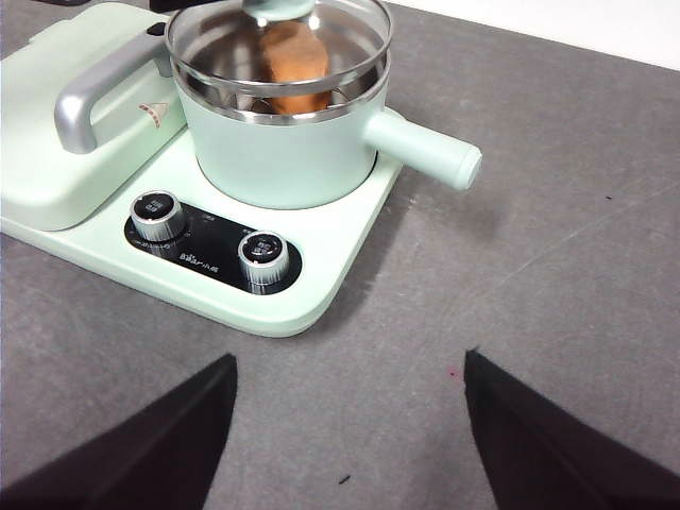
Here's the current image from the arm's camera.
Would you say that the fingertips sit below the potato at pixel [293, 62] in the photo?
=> yes
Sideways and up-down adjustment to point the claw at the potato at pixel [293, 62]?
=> left: 3.8 centimetres / up: 7.5 centimetres
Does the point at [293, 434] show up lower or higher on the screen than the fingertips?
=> lower
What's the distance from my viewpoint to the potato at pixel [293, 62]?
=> ~33.3 centimetres
